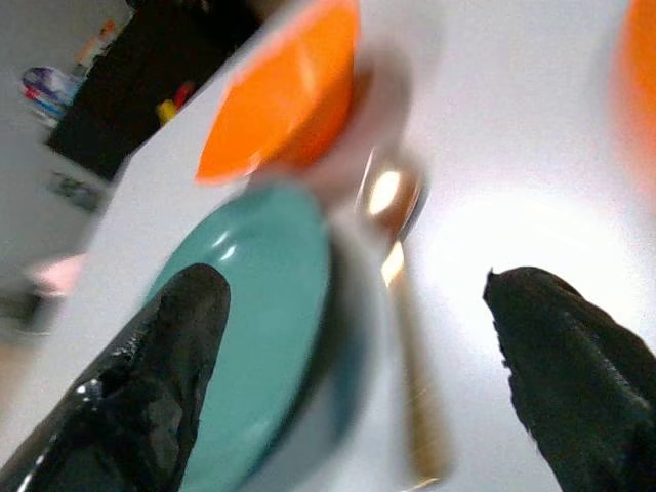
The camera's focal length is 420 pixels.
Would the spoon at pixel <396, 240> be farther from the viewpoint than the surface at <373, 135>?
nope
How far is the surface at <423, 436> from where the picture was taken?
The camera sees the surface at <423, 436> at a depth of 6.5 inches.
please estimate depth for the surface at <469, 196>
Measured from the camera, the surface at <469, 196> is 8.4 inches away.
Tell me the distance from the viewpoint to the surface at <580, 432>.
The distance from the camera to the surface at <580, 432> comes out to 2.8 inches.
